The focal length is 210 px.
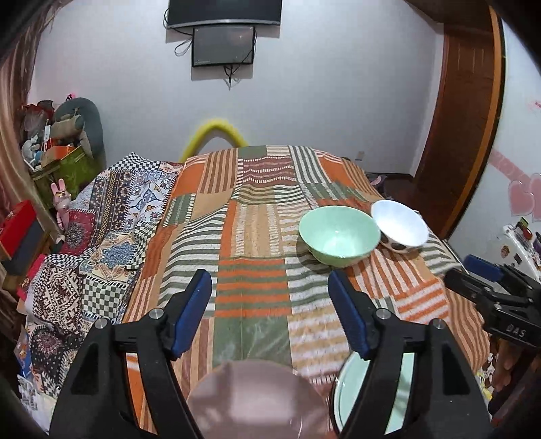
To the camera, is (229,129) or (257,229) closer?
(257,229)

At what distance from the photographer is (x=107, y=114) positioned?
1.015m

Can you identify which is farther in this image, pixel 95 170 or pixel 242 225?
pixel 95 170

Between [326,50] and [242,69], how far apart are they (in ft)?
2.086

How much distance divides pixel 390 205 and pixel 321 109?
1.285m

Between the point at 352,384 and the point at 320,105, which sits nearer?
the point at 352,384

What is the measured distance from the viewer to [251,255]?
37.1 centimetres

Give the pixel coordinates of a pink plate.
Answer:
[256,398]

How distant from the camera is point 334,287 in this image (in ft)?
0.328

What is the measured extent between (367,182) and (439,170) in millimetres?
1599

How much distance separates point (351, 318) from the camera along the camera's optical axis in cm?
7.8

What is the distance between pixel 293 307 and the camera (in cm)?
29.7

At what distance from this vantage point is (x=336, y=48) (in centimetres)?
109.9

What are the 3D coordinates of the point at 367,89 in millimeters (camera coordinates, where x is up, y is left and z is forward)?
(1074, -794, 1351)

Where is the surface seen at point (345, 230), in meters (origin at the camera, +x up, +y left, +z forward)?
(-0.023, -0.145, 0.388)

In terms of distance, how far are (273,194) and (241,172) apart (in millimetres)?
181

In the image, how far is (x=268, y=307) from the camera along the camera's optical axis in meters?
0.296

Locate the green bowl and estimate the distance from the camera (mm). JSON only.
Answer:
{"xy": [339, 235], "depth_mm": 389}

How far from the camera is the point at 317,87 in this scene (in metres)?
1.299
